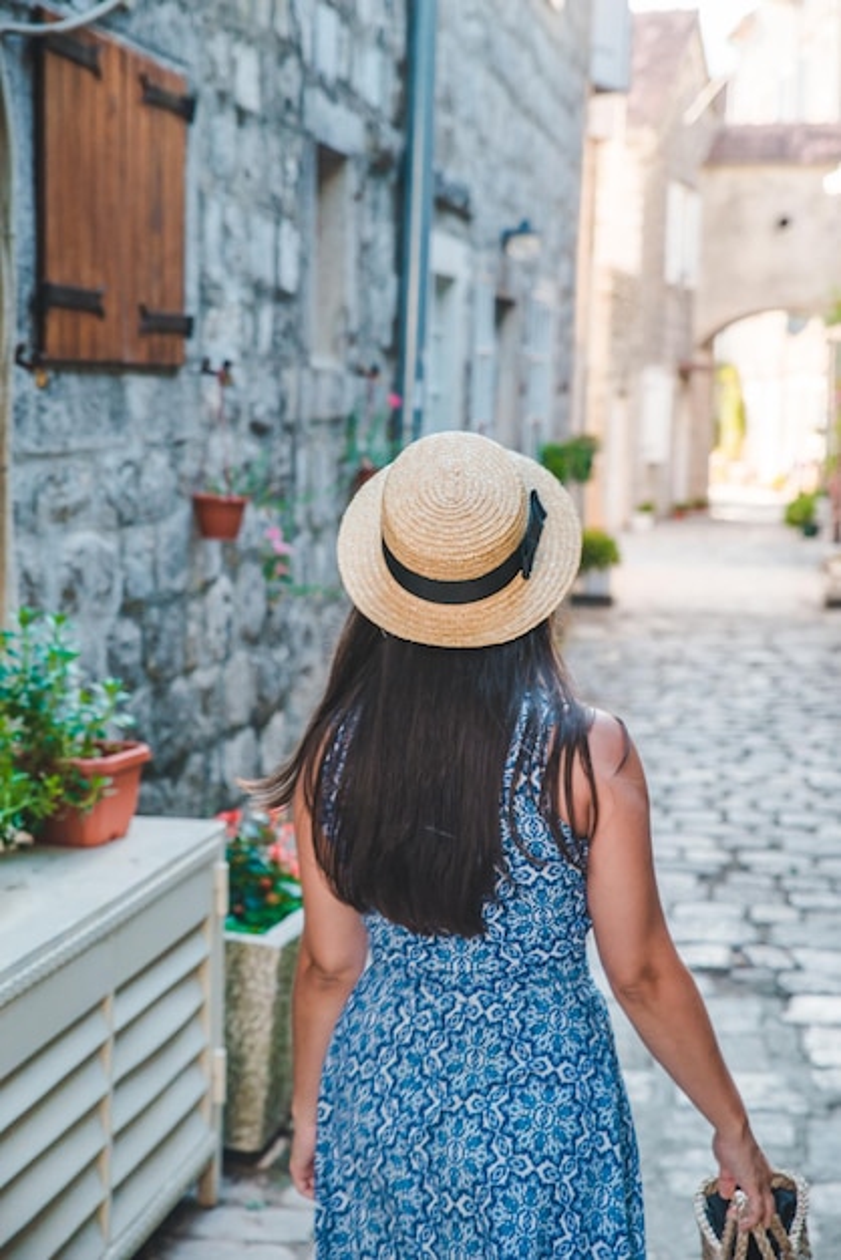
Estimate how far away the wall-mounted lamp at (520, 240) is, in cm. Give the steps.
Edges: (523, 218), (522, 262)
Actual size ≈ 27.4 cm
Apparent size = √((523 - 522)² + (262 - 218)²) = 44 px
Focal length ≈ 1780 px
Distance from the camera = focal length × actual size / apparent size = 1780 × 27.4 / 44 = 1108.5 cm
